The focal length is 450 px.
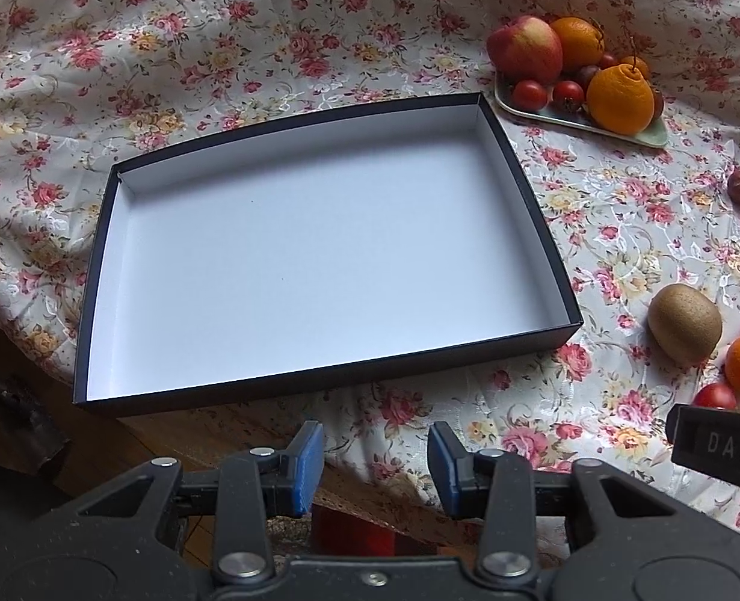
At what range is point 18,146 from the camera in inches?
11.05

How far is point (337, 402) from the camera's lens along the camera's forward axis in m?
0.28

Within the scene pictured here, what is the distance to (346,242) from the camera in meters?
0.32

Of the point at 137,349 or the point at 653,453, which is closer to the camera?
the point at 653,453

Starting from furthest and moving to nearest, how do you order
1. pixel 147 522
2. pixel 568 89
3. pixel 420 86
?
pixel 420 86 → pixel 568 89 → pixel 147 522

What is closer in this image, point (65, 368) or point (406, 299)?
point (406, 299)

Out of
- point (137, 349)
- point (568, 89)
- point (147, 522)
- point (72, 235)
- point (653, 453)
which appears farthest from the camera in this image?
point (568, 89)

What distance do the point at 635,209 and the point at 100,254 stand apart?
436mm

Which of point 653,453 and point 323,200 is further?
point 323,200

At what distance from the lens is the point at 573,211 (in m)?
0.33

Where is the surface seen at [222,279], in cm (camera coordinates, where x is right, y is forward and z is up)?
(-10.7, 31.6, 1.6)

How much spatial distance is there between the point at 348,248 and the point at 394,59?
25.6cm

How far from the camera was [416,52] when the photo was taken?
435 mm

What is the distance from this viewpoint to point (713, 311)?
0.24m

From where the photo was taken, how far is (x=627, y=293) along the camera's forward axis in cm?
29.3

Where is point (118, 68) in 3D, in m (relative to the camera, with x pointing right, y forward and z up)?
(-0.224, 0.317, 0.211)

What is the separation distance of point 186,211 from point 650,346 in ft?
1.23

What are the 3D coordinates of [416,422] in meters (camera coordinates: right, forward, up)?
(0.028, 0.266, -0.074)

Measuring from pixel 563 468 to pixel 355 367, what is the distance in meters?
0.13

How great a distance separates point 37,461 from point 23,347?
0.47 meters

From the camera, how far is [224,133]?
33.6cm

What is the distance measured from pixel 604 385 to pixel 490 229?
0.14m

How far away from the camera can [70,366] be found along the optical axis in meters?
0.34
